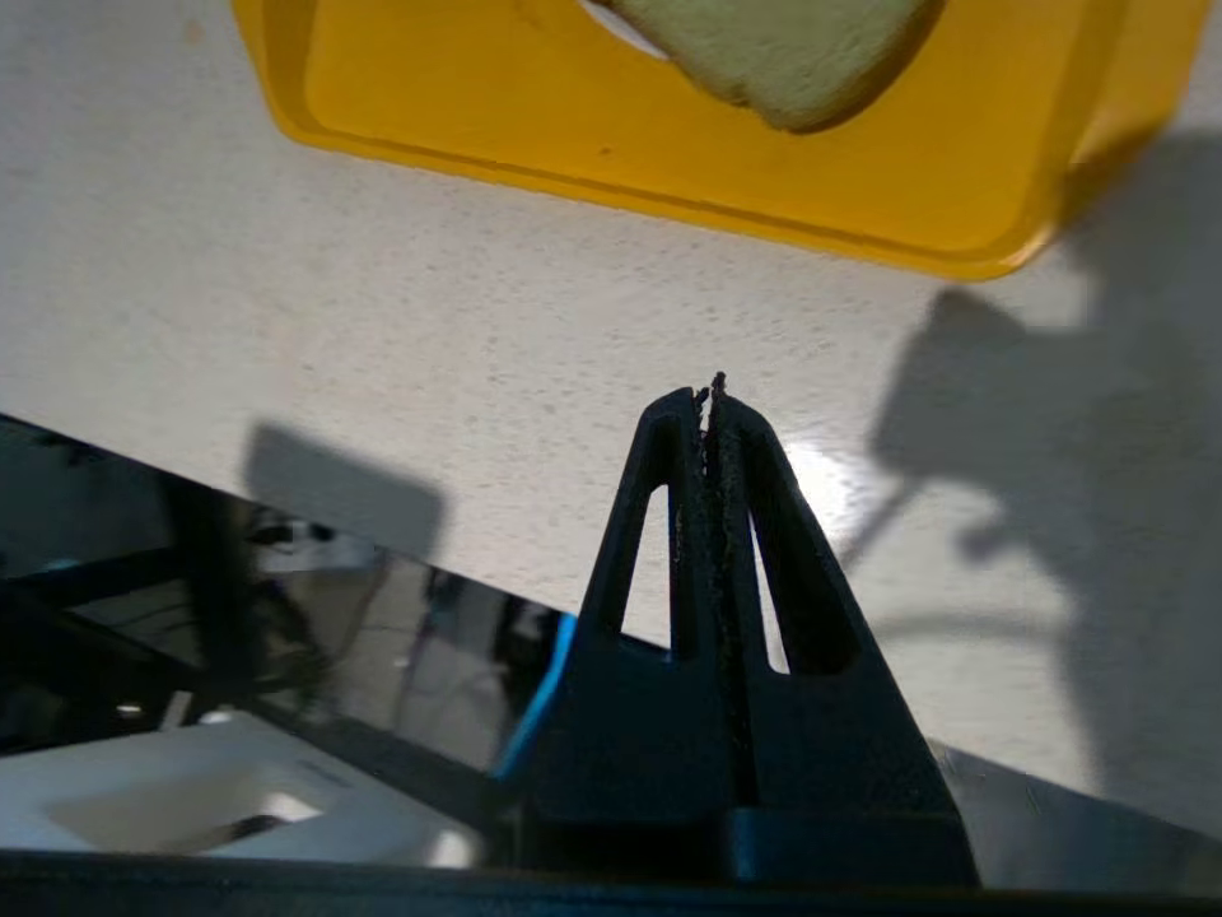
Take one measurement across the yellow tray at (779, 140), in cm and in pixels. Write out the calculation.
Real size ≈ 37.7 cm
Edges: (297, 140), (1144, 140)
Size in pixels = 1144 − 297 = 847 px
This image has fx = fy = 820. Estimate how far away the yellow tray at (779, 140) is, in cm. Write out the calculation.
Depth = focal length × real size ÷ size in pixels = 820 × 37.7 ÷ 847 = 36.5 cm
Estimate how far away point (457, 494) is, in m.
0.420
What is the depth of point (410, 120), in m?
0.404
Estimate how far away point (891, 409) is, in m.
0.343
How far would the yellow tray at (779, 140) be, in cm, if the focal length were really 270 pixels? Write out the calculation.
Depth = focal length × real size ÷ size in pixels = 270 × 37.7 ÷ 847 = 12.0 cm
